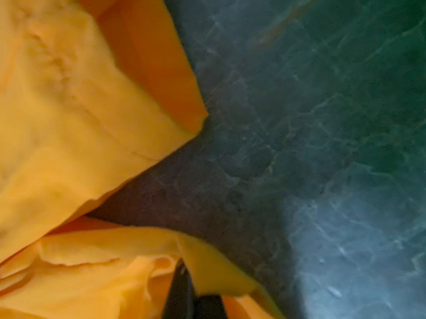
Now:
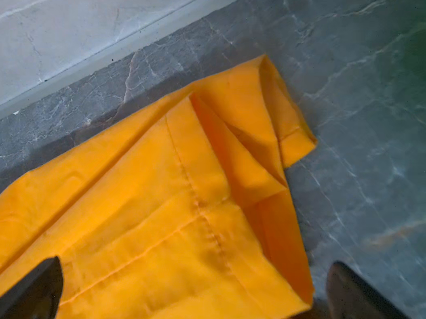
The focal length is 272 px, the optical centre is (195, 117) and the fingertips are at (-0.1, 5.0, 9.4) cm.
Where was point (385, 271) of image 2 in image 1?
[275, 75]
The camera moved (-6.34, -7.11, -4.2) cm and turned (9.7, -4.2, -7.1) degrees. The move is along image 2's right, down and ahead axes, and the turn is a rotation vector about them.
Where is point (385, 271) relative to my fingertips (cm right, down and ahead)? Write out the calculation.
In image 1: (275, 75)
Lens distortion: small, but non-square pixels can throw off triangulation
Depth by eye ≈ 14.7 cm
Right of the camera ≈ 10.3 cm
Down from the camera ≈ 7.8 cm
Offset = (right, down, depth) − fingertips = (10.3, 7.8, 14.7) − (-0.1, 5.0, 9.4) = (10.4, 2.8, 5.3) cm
Is that point where the fingertips would close? no
